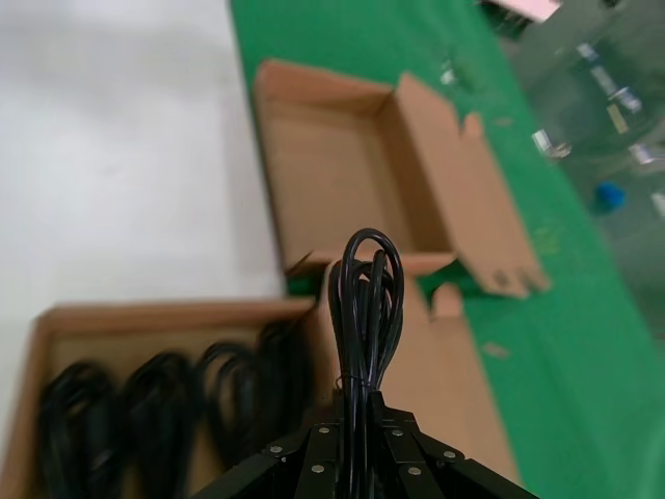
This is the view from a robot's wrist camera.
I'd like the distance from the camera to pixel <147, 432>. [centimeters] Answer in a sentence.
The range from the camera to pixel <147, 432> is 25.7cm.
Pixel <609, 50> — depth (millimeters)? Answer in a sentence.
In this image, the depth of pixel <609, 50> is roughly 3775mm.
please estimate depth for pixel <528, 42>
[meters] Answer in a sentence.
The distance between the lens and pixel <528, 42> is 2.998m.
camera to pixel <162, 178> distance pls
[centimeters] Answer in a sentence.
Measured from the camera, pixel <162, 178> is 37.2cm away.
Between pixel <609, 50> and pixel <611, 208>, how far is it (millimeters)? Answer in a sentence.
The estimated distance from pixel <609, 50> to pixel <611, 208> is 2290mm.
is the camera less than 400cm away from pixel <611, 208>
Yes.
